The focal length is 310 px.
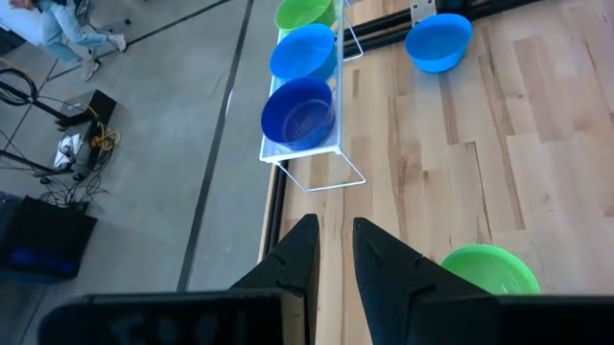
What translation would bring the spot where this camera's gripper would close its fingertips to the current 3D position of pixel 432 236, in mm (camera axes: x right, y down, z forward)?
(181, 76, 374)

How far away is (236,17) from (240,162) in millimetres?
1618

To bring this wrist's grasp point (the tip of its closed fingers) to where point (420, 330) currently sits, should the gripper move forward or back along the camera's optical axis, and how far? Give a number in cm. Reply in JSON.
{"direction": "back", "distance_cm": 5.3}

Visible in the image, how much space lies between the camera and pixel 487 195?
47.3 centimetres

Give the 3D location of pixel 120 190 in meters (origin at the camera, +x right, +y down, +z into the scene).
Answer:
(-1.485, 0.116, 2.421)

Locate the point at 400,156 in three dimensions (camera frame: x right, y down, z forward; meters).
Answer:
(0.165, -0.034, 0.565)

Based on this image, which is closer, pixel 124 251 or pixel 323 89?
pixel 323 89

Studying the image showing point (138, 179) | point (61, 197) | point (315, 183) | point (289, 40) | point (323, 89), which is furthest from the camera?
point (61, 197)

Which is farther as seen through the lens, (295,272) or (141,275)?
(141,275)

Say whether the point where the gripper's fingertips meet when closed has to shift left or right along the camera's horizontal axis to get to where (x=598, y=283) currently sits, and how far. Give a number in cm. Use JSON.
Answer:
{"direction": "right", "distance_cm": 34.3}

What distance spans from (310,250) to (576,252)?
1.566ft

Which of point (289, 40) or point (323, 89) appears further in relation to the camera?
point (289, 40)

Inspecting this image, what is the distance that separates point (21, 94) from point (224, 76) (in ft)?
6.132

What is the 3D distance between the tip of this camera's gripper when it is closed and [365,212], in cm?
45.2

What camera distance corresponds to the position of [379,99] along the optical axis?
64.0 cm

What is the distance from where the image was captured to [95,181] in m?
2.645

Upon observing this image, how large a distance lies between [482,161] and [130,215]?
2358 millimetres

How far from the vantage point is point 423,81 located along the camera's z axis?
611mm

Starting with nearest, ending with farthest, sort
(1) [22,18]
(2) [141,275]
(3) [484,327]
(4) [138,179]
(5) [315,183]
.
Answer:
(3) [484,327] < (5) [315,183] < (2) [141,275] < (4) [138,179] < (1) [22,18]

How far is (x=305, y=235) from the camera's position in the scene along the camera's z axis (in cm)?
8.8

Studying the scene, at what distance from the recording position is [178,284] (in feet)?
5.735

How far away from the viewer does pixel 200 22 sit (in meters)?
3.063

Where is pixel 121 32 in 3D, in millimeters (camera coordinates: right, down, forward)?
(-2350, -1792, 3838)

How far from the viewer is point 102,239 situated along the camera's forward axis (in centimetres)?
225.7

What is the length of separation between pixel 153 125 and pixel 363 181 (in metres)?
2.524

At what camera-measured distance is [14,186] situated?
9.812 ft

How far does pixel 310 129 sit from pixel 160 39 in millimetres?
3479
